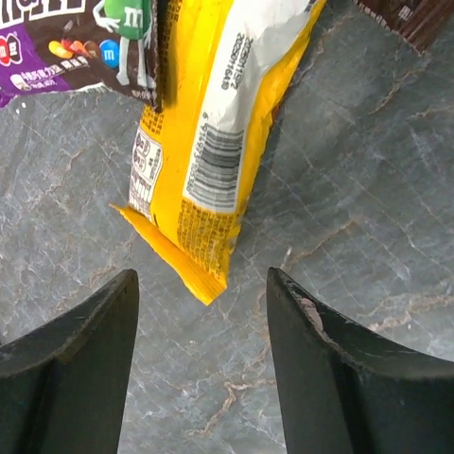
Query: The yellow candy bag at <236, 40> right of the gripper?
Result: yes
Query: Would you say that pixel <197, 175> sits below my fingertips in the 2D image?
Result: No.
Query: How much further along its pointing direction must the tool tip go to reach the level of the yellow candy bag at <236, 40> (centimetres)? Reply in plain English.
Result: The along-axis distance from the fingertips to the yellow candy bag at <236, 40> works out to 3.3 cm.
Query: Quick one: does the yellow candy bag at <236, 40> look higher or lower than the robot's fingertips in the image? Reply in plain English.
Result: In the image, the yellow candy bag at <236, 40> appears higher than the robot's fingertips.
